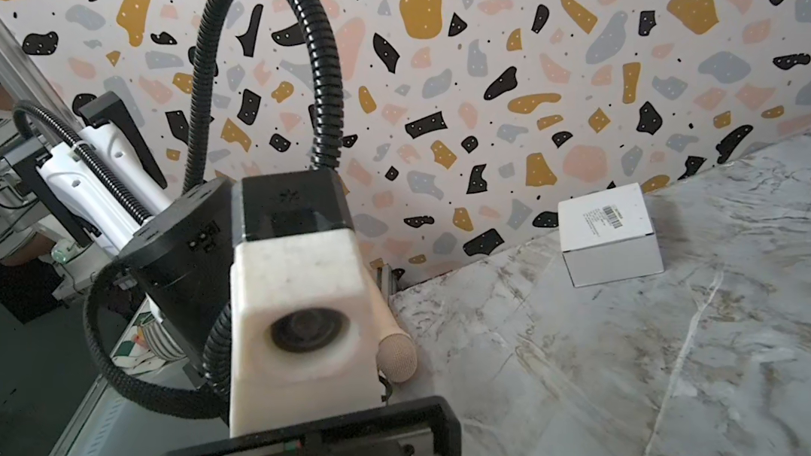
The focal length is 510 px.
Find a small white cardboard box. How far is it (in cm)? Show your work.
Pixel: (605, 230)
Opposite edges: (595, 193), (618, 279)
Size in pixels = √((618 − 595)² + (279 − 193)²) = 89 px
Real size ≈ 9.6 cm
Depth = focal length × real size ÷ size in pixels = 510 × 9.6 ÷ 89 = 55.0 cm
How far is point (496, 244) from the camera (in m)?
0.748
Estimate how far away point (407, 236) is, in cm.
74.7
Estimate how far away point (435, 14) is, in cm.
61.3
